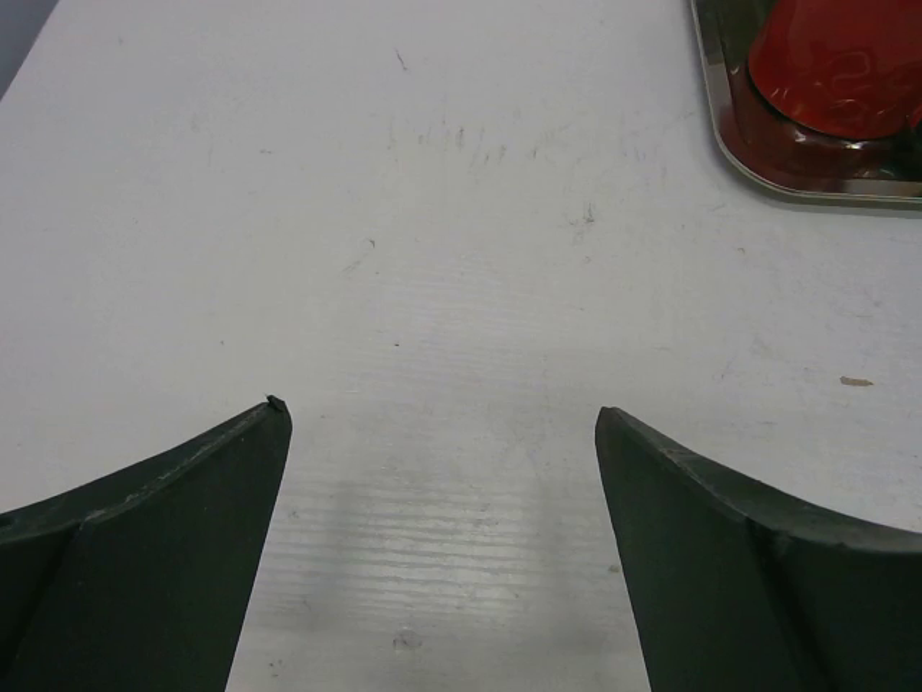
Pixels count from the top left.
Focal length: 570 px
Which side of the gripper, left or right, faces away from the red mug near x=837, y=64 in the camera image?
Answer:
Left
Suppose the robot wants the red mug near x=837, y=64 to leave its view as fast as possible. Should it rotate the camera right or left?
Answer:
Left
